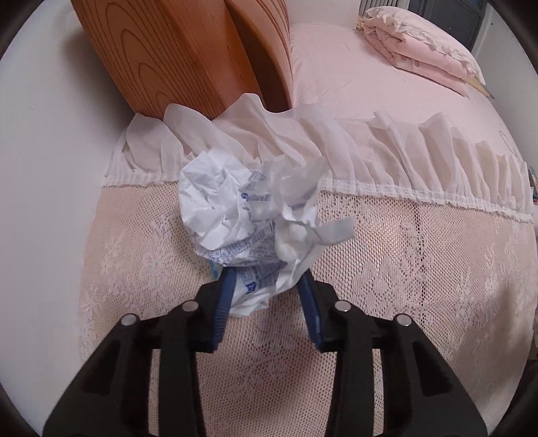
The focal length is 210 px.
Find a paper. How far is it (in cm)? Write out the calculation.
Pixel: (255, 222)
Opposite edges: (194, 249), (320, 185)
Size in pixels = sqrt((320 - 194)^2 + (249 - 185)^2) = 141 px
Physical size ≈ 7.2 cm
Distance = focal length * physical size / size in pixels = 210 * 7.2 / 141 = 10.7 cm
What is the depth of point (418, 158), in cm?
14.2
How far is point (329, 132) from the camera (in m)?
0.154
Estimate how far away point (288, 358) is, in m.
0.108
